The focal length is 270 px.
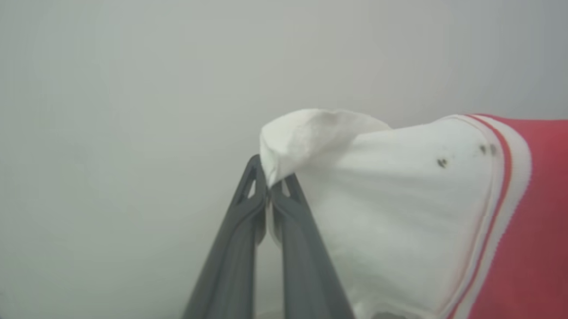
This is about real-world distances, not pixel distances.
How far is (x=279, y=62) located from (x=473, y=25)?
0.339m

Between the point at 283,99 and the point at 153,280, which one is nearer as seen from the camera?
the point at 283,99

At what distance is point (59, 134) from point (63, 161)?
0.047 meters

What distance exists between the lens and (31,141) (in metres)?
0.399

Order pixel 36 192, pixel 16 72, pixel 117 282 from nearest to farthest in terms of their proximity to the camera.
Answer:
pixel 16 72 → pixel 36 192 → pixel 117 282

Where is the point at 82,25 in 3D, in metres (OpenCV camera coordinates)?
(-0.283, -0.187, 0.351)

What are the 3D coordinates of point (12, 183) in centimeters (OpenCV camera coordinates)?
(-44.6, 4.0, 41.9)

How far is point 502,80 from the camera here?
476mm

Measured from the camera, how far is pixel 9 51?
349 mm

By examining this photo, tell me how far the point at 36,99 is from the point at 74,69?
0.076m

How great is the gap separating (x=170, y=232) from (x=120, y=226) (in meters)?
0.087

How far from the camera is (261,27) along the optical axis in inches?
15.25

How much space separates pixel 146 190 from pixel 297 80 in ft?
1.041

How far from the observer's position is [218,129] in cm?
43.6

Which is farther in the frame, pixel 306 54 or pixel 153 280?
pixel 153 280

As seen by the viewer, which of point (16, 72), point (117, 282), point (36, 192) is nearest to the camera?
point (16, 72)

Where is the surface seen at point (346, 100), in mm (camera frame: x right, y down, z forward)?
(105, -101, 449)

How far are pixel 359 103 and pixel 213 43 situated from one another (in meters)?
0.256

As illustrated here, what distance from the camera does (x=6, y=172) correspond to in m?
0.411

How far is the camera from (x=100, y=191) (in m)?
0.448

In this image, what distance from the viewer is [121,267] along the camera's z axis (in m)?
0.516

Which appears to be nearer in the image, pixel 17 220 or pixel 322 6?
pixel 322 6

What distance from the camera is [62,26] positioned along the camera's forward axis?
34.8 centimetres
